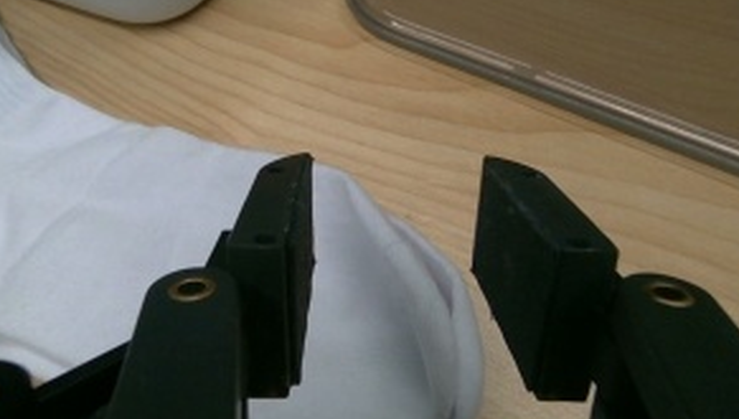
> what is distance of pixel column 31, row 118 to the camera
Round it. Reply in plain English.
In this image, the depth of pixel column 31, row 118 is roughly 0.20 m.
> Is pixel column 575, row 156 further away from the camera than pixel column 389, row 1? Answer yes or no.
No
> Check whether the distance from the camera to pixel column 181, row 323 is below 0.1 m. Answer yes or no.
Yes
> whether pixel column 26, row 331 is farther from the viewer than pixel column 196, row 49
Answer yes or no.
No
> What is the depth value of pixel column 62, row 229? Round it. Reply in plain English.
The distance from the camera to pixel column 62, row 229 comes out to 0.17 m.
> How far from pixel column 196, row 49 is pixel column 575, row 156? Round it. Reply in plain English.
The real-world distance between pixel column 575, row 156 and pixel column 196, row 49 is approximately 0.16 m.
